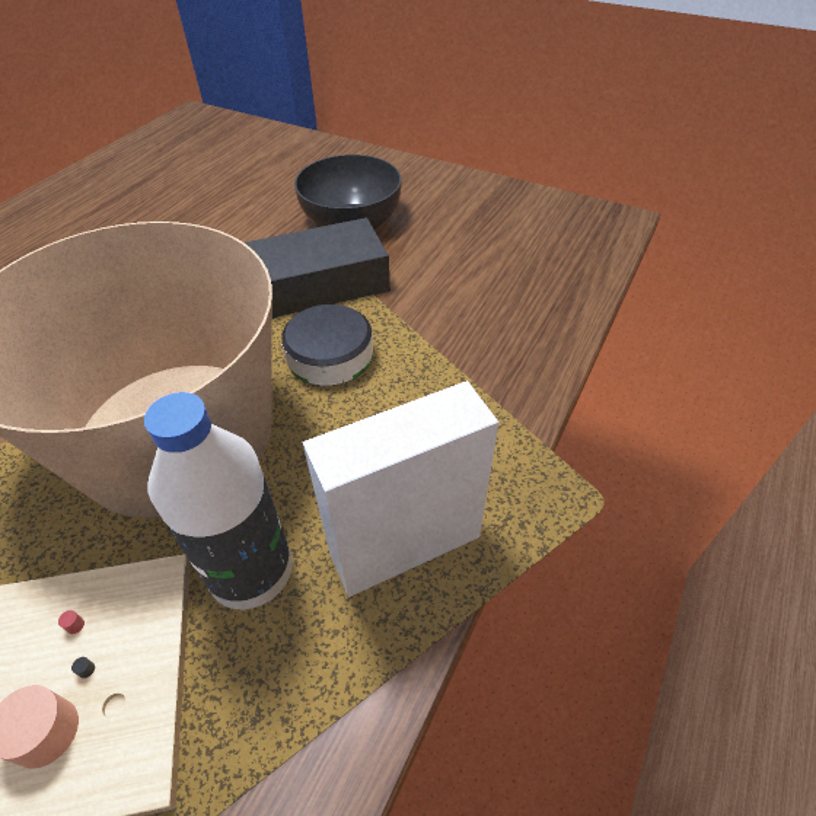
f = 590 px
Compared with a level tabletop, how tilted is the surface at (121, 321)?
79°
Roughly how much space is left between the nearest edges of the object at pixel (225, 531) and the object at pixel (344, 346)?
151 mm
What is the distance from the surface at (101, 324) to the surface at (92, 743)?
326 mm
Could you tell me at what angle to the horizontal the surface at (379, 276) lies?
90°
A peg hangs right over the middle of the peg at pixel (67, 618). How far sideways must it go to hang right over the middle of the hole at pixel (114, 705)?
65 mm
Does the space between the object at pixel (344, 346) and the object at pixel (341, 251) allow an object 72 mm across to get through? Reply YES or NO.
NO
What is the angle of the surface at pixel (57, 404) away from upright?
11°
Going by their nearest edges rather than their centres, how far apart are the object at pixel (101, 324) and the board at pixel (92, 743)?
39 mm
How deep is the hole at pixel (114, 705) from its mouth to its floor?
4 mm
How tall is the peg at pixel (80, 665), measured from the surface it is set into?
10 mm
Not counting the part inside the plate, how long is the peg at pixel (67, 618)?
12 mm
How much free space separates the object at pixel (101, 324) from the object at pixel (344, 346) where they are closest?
28 mm
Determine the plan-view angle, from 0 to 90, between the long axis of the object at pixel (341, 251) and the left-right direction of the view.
19°
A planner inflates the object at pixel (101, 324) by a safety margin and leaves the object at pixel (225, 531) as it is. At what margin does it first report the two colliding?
15 mm
